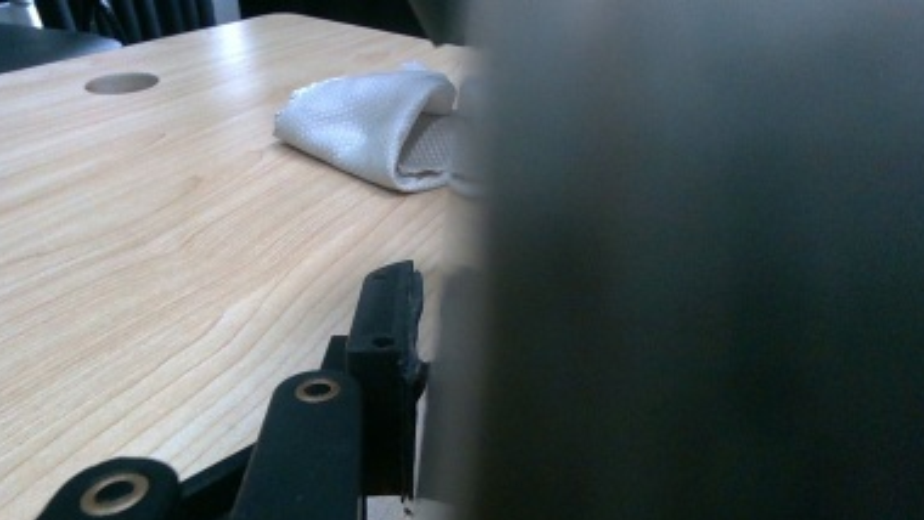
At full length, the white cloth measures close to 9.9 cm.
